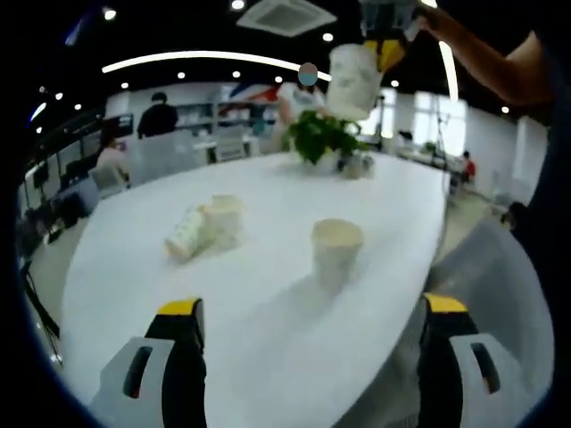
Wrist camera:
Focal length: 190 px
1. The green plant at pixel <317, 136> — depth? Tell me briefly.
Depth: 72.6 cm.
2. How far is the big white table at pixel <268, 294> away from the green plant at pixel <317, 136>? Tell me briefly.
Around 65.4 cm.
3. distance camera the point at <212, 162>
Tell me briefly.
262.0 cm from the camera.
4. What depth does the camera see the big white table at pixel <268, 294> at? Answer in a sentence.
It's roughly 25.9 cm from the lens.
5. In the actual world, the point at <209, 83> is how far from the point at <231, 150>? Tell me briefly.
Just about 314.7 cm.
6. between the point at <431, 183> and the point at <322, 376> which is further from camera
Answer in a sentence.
It's the point at <431, 183>.
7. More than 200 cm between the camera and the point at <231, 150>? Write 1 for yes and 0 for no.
1
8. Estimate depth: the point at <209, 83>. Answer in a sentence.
I'd say 370.0 cm.
